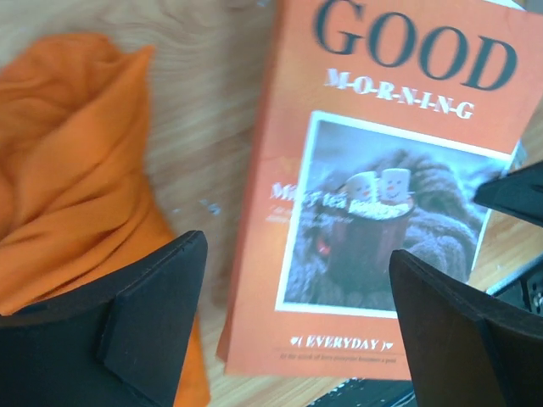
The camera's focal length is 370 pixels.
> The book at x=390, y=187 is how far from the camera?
24.7 centimeters
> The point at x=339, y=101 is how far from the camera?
22.3 centimeters
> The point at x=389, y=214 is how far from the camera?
25.1 centimeters
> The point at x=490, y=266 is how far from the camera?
39.5 centimeters
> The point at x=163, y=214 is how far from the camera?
28.5 centimeters
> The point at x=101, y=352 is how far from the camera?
7.6 centimeters
